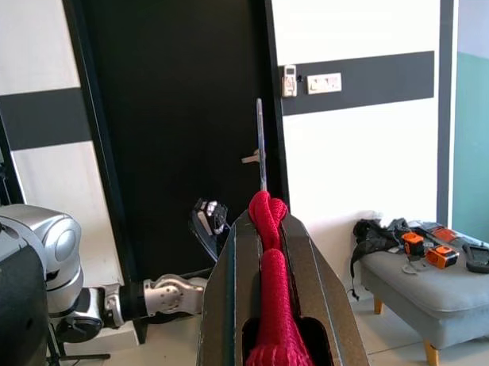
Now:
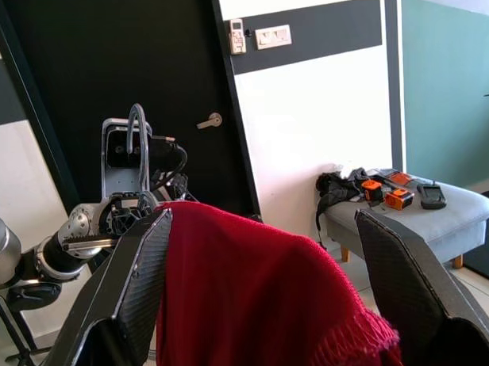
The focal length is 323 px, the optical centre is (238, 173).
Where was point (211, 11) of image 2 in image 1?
[267, 56]
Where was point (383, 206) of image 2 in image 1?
[423, 262]
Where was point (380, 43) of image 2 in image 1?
[432, 95]
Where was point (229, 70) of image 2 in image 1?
[278, 111]
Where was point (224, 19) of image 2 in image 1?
[278, 64]
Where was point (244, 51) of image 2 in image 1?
[294, 94]
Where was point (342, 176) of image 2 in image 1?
[382, 225]
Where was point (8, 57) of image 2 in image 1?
[85, 86]
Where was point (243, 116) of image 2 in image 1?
[287, 155]
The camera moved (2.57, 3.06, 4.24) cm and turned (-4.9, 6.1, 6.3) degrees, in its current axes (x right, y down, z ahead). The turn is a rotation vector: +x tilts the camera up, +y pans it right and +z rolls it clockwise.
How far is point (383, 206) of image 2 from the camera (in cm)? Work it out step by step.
Match in image 1: (423, 262)
Lens distortion: small
Corrected for the turn = (423, 262) rotated by (4.9, -6.1, -6.3) degrees = (384, 212)
Shift in y = 212 - 206 = 6 px, too small to triangulate
Depth ~ 146.5 cm
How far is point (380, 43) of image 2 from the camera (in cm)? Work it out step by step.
Match in image 1: (432, 95)
Lens distortion: small
Corrected for the turn = (432, 95) rotated by (4.9, -6.1, -6.3) degrees = (382, 52)
Shift in y = 52 - 43 = 9 px, too small to triangulate
Depth ~ 152.7 cm
